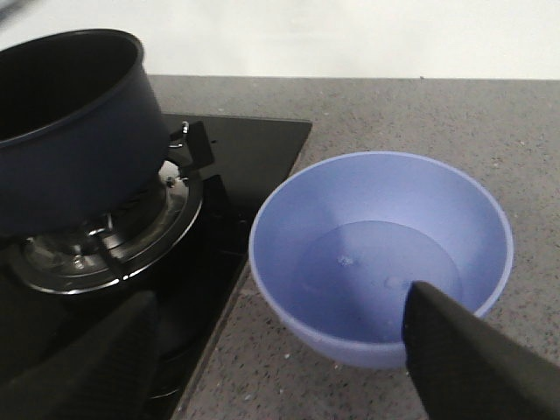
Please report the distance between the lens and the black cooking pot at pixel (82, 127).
~10.6 inches
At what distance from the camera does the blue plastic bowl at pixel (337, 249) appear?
~12.6 inches
